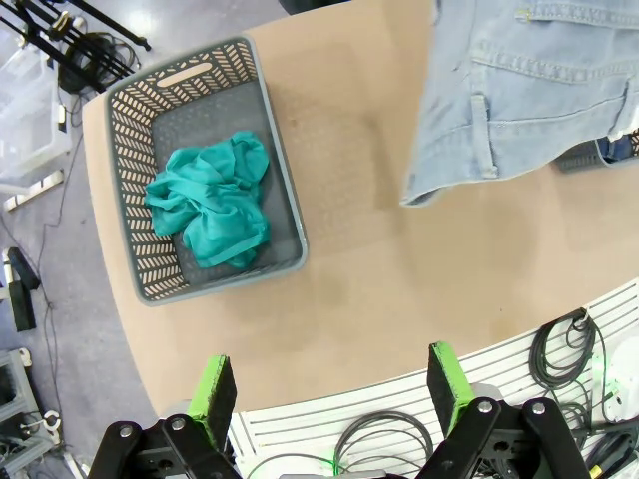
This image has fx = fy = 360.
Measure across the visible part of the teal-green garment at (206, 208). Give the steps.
True size ≈ 16.0 cm
Endpoints: (206, 147), (207, 267)
Apparent size = √((207 − 206)² + (267 − 147)²) = 120 px
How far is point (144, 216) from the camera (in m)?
0.465
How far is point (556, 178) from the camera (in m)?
0.488
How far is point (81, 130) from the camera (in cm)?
145.0
